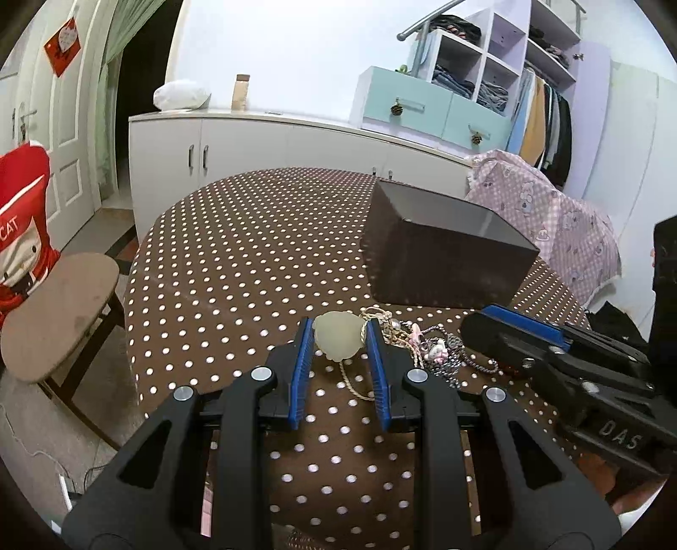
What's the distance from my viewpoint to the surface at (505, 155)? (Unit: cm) Around 95 cm.
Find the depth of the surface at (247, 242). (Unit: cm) Around 22 cm.
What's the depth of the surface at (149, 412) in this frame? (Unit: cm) Around 8 cm.
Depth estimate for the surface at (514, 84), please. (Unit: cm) Around 88 cm.
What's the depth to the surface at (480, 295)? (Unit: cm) Around 20 cm.
